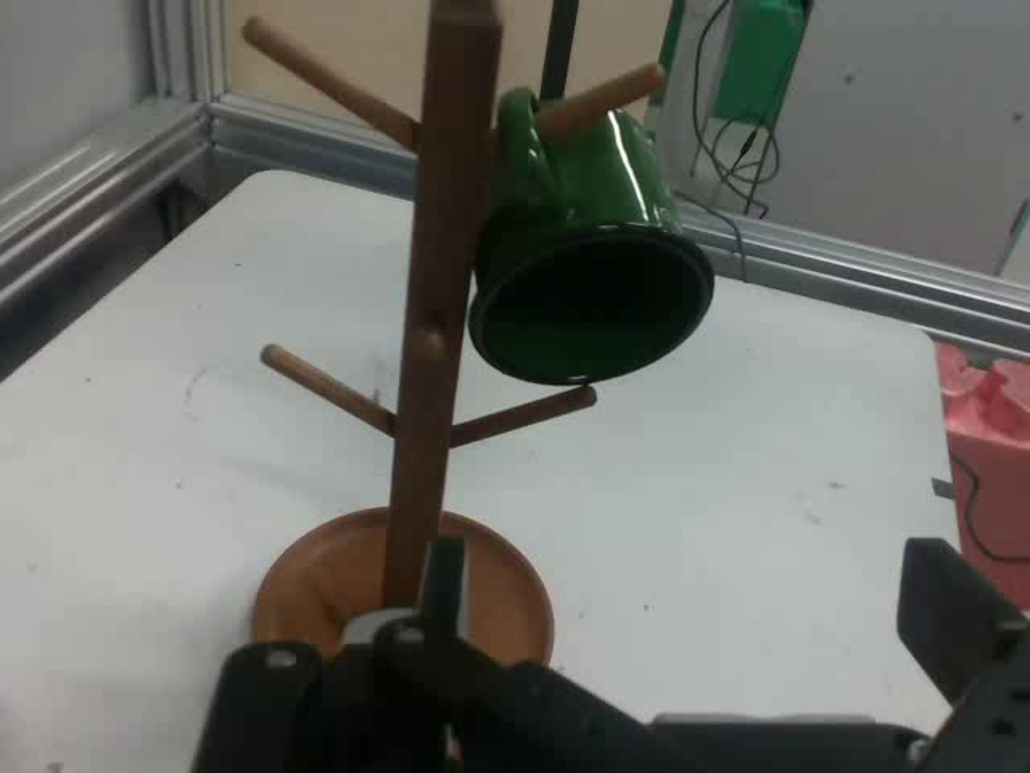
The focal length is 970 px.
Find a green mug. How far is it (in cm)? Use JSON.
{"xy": [591, 281], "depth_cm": 41.5}
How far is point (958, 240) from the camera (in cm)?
118.7
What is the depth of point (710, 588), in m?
0.563
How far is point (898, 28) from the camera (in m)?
1.076
